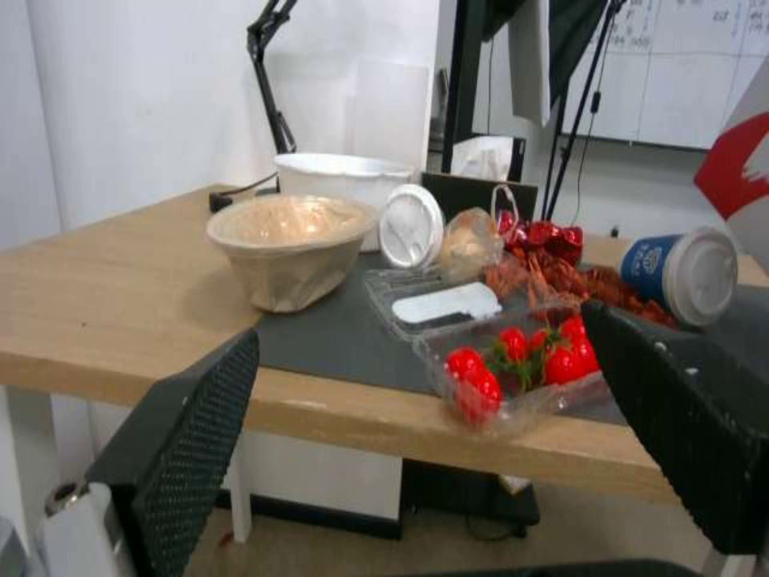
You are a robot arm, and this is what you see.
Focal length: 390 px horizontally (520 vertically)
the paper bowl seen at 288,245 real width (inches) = 4.6
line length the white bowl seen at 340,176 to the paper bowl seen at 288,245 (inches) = 7.8
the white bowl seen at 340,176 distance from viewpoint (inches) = 19.5
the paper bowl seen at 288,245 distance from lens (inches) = 12.5
